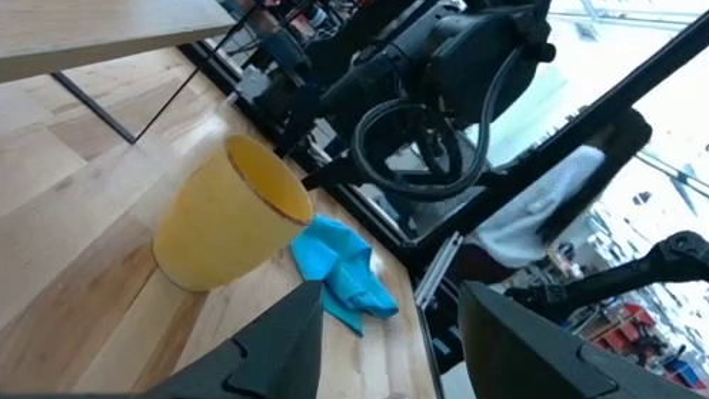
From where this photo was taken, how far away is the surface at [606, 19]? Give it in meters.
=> Around 3.919m
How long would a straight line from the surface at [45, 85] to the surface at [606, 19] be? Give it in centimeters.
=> Around 447.9cm
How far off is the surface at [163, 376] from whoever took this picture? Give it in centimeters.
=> Around 27.9cm
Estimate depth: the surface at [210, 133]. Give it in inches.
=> Around 23.3in
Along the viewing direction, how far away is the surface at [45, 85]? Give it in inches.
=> Around 15.5in
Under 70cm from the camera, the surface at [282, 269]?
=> Yes
